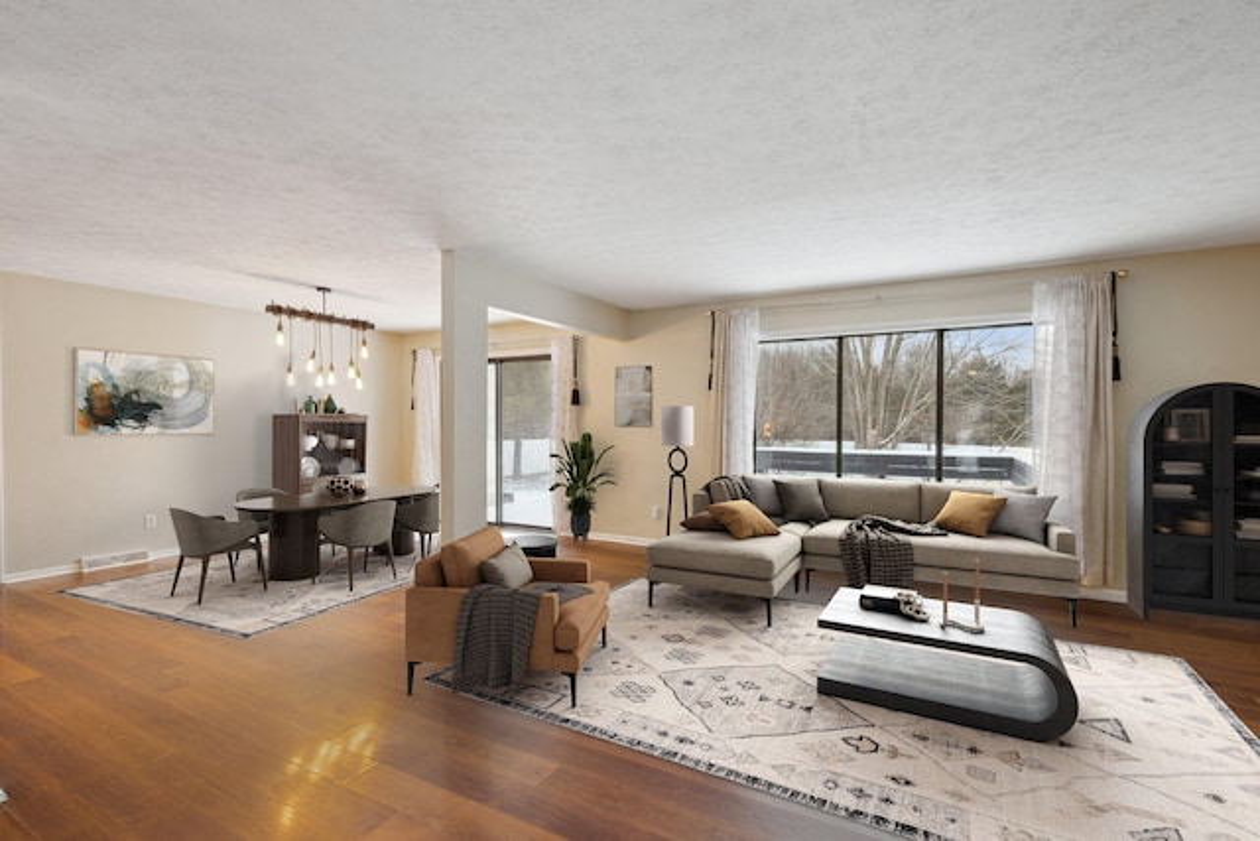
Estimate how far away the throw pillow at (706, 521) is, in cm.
483.6
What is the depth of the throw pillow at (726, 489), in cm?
528.9
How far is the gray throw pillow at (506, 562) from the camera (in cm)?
329.7
